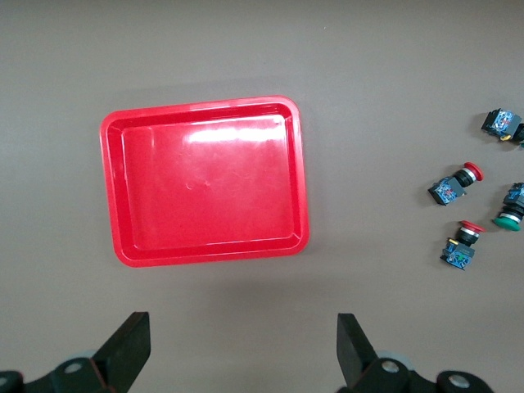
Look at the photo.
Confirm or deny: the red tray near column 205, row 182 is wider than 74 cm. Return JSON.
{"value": false}

